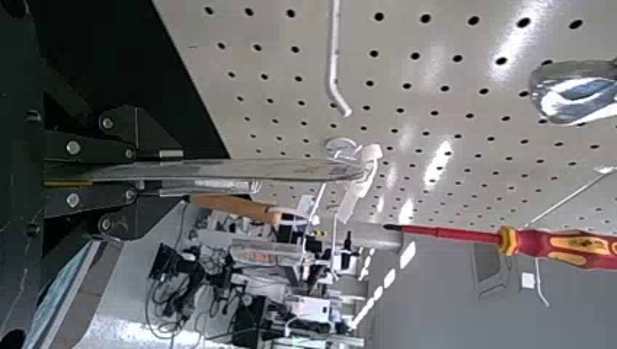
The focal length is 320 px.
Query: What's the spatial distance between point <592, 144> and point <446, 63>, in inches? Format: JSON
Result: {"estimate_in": 6.5}
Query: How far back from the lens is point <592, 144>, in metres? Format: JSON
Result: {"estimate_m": 0.270}
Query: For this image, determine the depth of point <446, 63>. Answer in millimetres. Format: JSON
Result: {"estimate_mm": 224}
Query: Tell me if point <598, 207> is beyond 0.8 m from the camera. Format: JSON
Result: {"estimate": false}
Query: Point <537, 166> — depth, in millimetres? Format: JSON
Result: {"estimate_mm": 308}
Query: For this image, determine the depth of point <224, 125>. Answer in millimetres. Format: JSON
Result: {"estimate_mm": 337}
